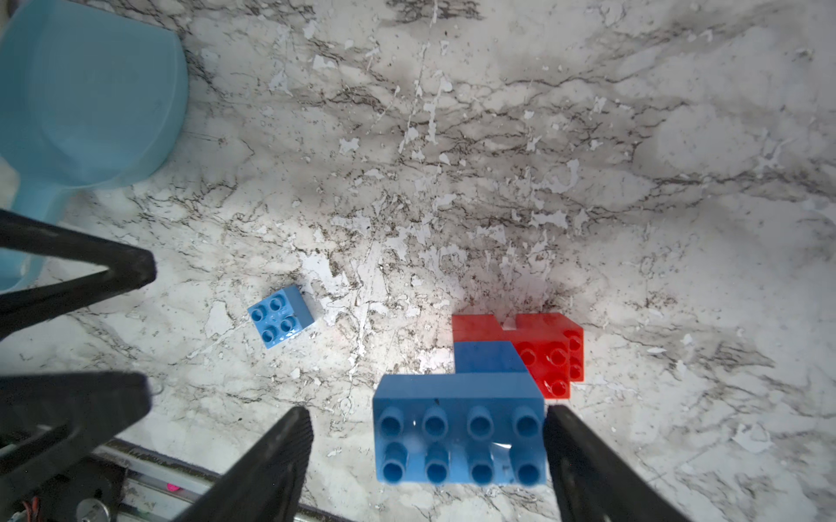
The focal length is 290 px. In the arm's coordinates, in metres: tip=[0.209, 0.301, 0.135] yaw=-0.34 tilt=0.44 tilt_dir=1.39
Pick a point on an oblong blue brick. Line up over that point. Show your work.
Oblong blue brick: at (460, 434)
Going straight down, the gripper lands at: (423, 414)
Gap right in the picture ≈ 0.013 m
Gap up in the picture ≈ -0.006 m
Picture right, in the arm's axes = (cos(yaw), sin(yaw)) = (cos(-0.34), sin(-0.34)) = (0.943, -0.333)
Picture up, in the arm's axes = (-sin(yaw), cos(yaw)) = (0.333, 0.943)
Move = gap right · picture right + gap up · picture up = 0.013 · (0.943, -0.333) + (-0.006) · (0.333, 0.943) = (0.010, -0.010) m
Goal = tip + move = (0.209, 0.301) + (0.010, -0.010) = (0.219, 0.291) m
Distance to move = √(0.010² + (-0.010)²) = 0.014 m
Lined up before the move (within 0.02 m)? 0.014 < 0.02, so yes
